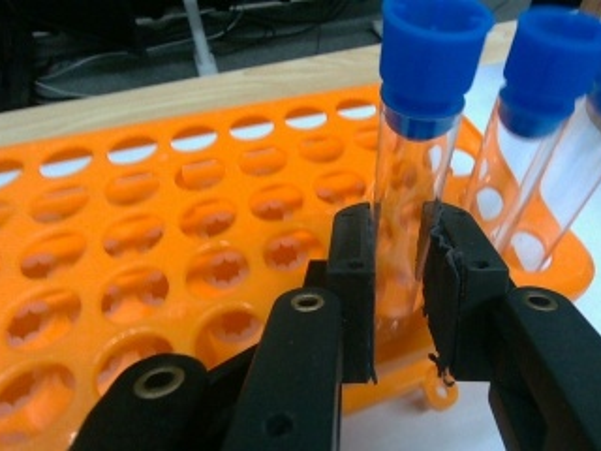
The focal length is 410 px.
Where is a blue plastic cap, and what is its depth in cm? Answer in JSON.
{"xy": [564, 42], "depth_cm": 6.8}
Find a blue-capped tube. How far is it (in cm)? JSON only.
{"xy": [436, 29], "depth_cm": 5.3}
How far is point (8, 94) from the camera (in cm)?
116.0
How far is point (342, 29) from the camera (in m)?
1.79
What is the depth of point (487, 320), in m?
0.08
